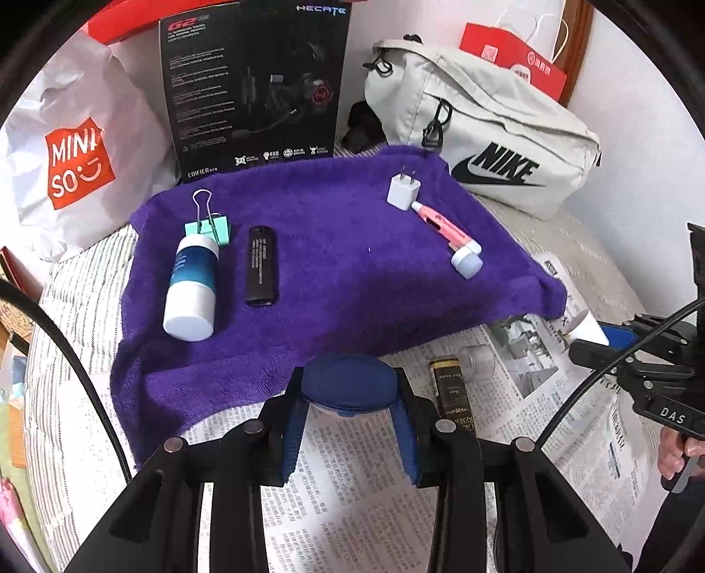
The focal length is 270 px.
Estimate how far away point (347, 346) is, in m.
0.150
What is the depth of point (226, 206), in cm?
24.4
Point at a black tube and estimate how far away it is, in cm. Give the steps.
Pixel: (262, 265)
Edges: (246, 266), (277, 266)
Apparent size = 277 - 246 = 31 px
Physical size ≈ 2.4 cm
Distance from the camera = focal length × physical size / apparent size = 270 × 2.4 / 31 = 20.9 cm
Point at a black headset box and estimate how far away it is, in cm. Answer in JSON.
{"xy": [254, 84], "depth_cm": 21.0}
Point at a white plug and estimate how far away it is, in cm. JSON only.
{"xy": [403, 190], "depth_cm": 25.9}
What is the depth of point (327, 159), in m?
0.261
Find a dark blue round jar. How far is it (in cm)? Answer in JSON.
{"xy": [346, 381], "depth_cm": 10.0}
